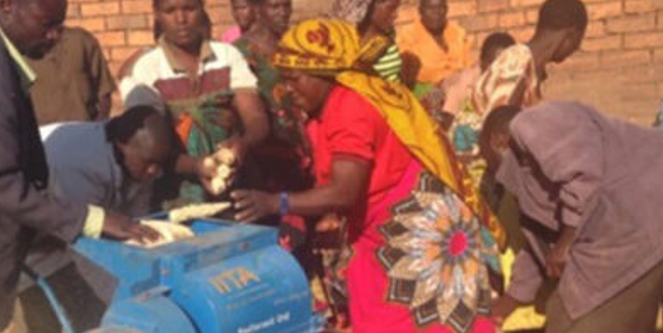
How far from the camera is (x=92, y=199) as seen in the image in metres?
3.81

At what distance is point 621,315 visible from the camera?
3448 millimetres

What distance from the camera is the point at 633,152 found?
3460mm

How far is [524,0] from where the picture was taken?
26.4 ft

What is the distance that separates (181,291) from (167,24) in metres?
2.55

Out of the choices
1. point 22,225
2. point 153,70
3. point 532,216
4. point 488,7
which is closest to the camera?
point 22,225

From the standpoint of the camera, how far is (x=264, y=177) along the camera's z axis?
214 inches

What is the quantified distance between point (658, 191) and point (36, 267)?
8.13 feet

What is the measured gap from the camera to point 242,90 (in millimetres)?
5010

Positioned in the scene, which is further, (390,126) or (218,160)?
(218,160)

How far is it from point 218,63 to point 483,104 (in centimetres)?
162

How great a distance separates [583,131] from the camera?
3.40 meters

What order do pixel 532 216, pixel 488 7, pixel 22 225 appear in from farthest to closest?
pixel 488 7, pixel 532 216, pixel 22 225

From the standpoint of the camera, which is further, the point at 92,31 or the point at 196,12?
the point at 92,31

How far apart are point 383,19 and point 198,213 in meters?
2.38

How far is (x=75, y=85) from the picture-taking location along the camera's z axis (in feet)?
19.1

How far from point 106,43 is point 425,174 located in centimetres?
567

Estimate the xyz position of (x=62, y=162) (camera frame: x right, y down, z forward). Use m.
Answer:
(-1.17, -0.02, 3.89)

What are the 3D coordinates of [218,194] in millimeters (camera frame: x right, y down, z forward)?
(-533, 132, 4250)

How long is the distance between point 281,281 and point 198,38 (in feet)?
8.19

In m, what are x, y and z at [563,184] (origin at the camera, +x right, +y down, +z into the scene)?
(0.87, 0.07, 3.47)

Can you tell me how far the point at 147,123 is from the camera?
3.85 metres
